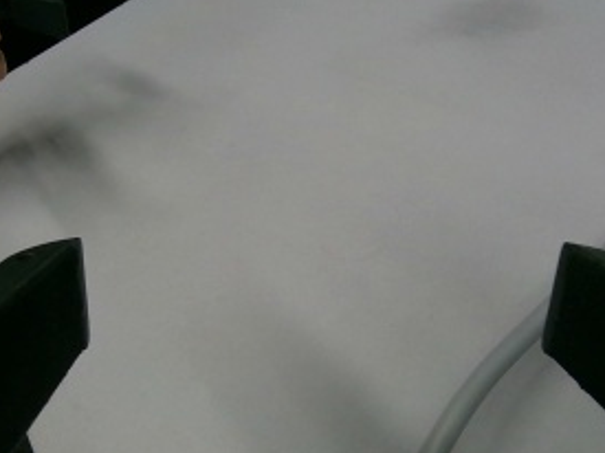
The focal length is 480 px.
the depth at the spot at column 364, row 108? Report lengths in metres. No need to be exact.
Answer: about 0.28 metres
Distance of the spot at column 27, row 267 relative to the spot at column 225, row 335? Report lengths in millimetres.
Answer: about 138 millimetres
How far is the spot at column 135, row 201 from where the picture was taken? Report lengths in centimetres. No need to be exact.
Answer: about 29 centimetres
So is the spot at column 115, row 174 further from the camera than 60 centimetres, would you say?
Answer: no
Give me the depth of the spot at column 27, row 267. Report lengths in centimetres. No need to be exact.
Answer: about 8 centimetres
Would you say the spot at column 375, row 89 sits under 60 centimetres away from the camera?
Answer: yes
